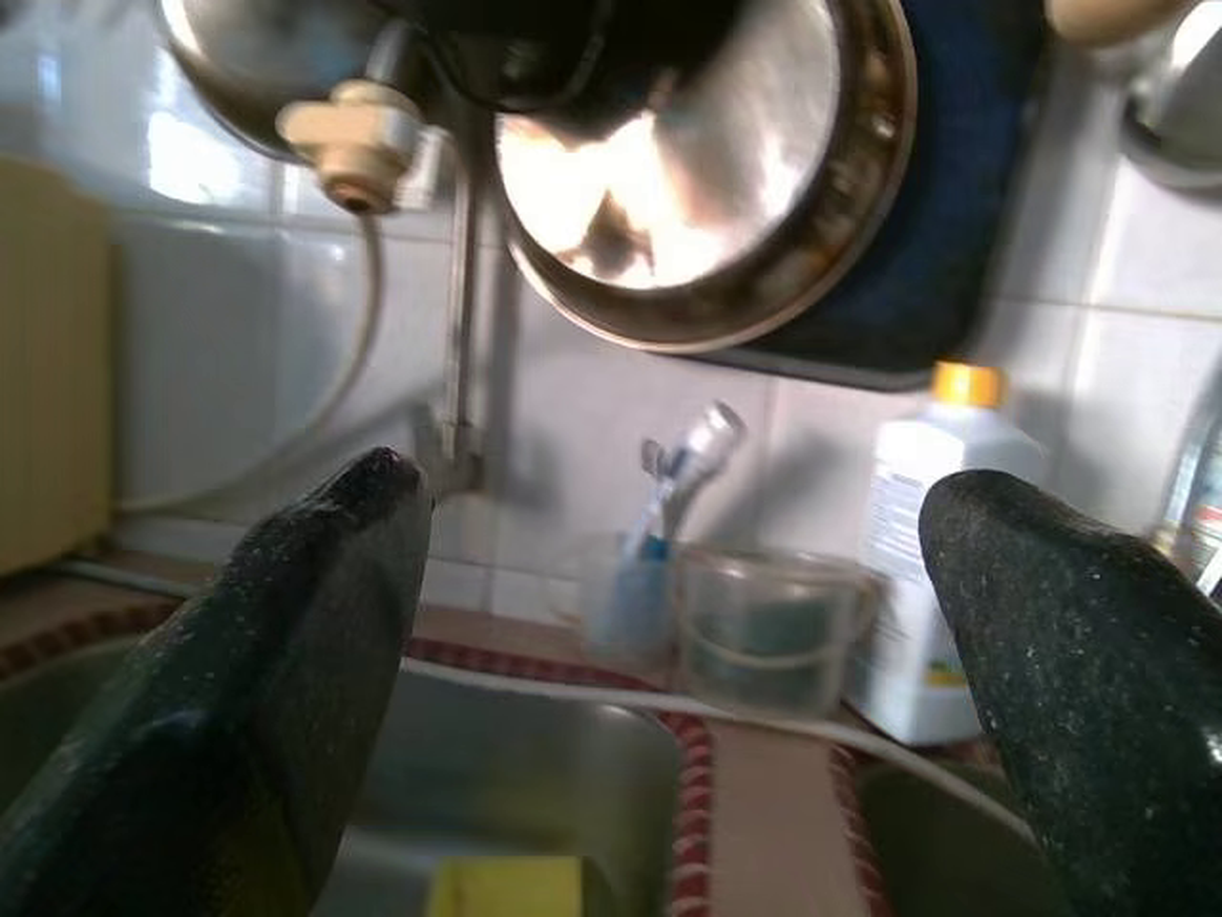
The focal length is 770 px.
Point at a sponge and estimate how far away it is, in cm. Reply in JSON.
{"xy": [472, 887], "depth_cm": 46.7}
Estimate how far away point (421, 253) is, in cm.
54.8
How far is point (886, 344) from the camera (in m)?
0.472
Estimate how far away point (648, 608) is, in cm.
49.8
